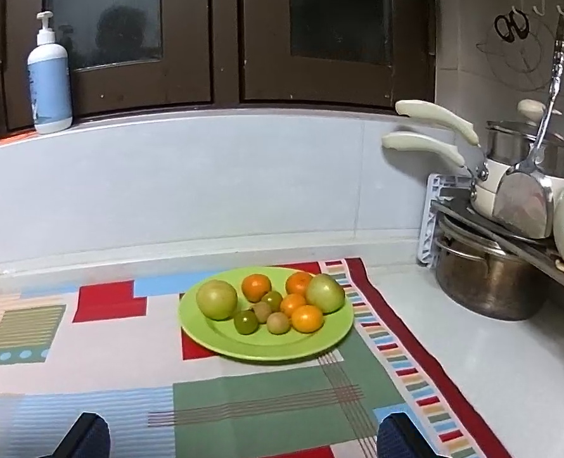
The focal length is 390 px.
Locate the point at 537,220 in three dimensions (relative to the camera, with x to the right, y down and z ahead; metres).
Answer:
(0.326, -0.027, 0.425)

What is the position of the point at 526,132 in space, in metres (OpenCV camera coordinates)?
(0.344, -0.153, 0.465)

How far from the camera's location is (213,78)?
1.890ft

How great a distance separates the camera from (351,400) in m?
0.35

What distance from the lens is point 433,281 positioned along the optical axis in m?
0.62

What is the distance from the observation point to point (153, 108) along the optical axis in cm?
56.6

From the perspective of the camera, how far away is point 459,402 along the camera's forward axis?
1.138 ft

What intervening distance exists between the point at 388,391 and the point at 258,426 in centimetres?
14.2

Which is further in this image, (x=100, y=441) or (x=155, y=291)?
(x=155, y=291)

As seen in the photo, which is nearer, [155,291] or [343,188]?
[155,291]

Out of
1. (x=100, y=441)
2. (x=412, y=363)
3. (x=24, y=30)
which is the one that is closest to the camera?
(x=100, y=441)

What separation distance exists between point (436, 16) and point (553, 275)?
0.50 meters

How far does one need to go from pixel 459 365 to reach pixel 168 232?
439mm

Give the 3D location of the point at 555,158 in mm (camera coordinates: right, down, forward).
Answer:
(378, -118, 442)

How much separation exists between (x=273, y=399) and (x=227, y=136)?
36.1 centimetres

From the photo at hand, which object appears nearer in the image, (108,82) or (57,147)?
(57,147)

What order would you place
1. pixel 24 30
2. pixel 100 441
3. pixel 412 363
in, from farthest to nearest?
pixel 24 30
pixel 412 363
pixel 100 441

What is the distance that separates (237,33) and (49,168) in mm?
347

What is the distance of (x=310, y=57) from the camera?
602 millimetres

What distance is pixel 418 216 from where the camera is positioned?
26.40 inches

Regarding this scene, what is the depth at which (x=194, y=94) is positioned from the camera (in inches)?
22.64

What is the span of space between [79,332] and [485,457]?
19.18 inches

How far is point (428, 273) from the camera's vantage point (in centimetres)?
64.3
